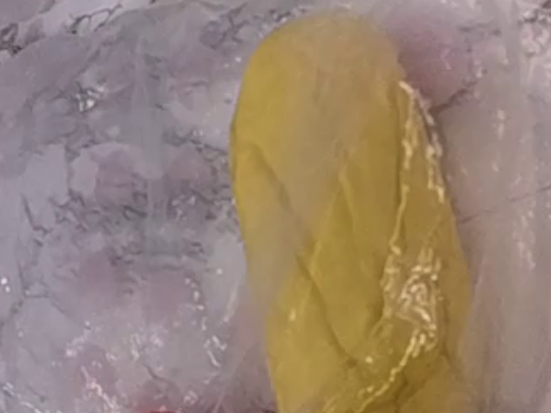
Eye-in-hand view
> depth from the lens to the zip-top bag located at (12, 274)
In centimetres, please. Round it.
About 25 centimetres.
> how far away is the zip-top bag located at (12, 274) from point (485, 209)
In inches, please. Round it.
About 8 inches.
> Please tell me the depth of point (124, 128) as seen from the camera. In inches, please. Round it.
I'd say 9 inches.
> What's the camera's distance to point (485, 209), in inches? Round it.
Roughly 5 inches.
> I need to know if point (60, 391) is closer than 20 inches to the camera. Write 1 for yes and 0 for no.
1
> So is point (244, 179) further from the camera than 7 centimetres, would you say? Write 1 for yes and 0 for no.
1
